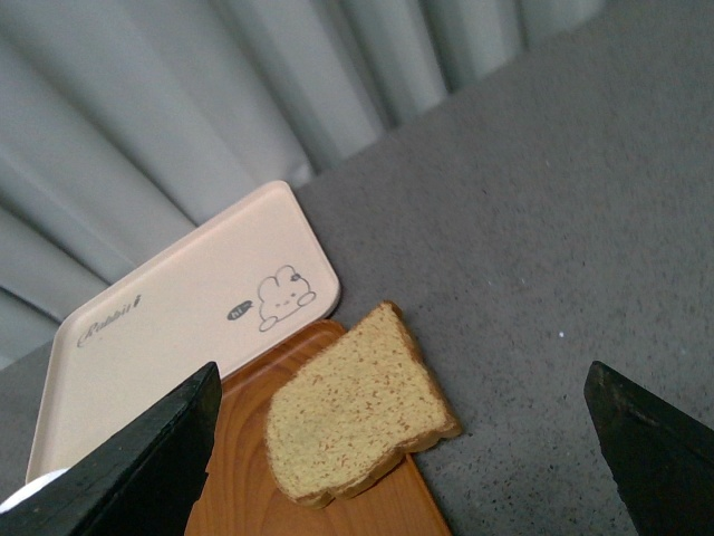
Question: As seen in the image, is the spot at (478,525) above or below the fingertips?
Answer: below

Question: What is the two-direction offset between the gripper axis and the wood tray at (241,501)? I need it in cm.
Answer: 9.9 cm to the left, 25.6 cm down

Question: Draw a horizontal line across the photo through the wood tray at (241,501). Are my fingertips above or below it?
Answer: above

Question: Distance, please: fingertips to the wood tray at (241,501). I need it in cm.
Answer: ~30.5 cm

